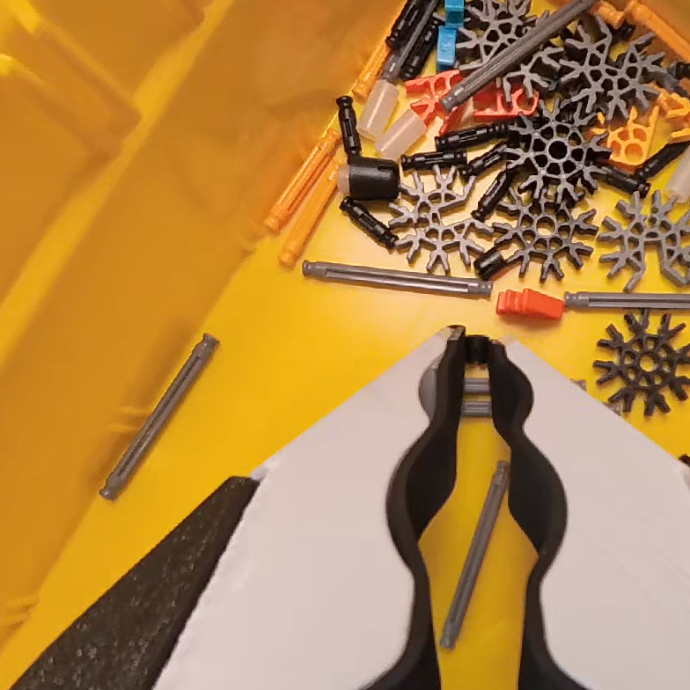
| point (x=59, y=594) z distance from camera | 16 cm |
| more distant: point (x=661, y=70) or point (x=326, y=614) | Point (x=661, y=70) |
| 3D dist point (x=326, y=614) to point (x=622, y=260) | 10 cm |
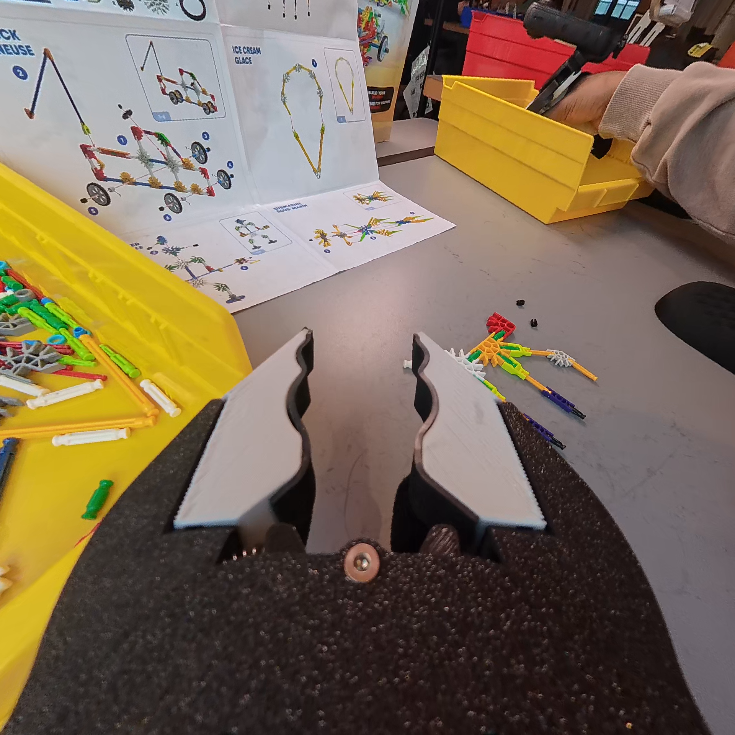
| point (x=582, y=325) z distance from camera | 29 cm |
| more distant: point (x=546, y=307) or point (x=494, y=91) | Point (x=494, y=91) |
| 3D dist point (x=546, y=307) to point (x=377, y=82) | 46 cm |
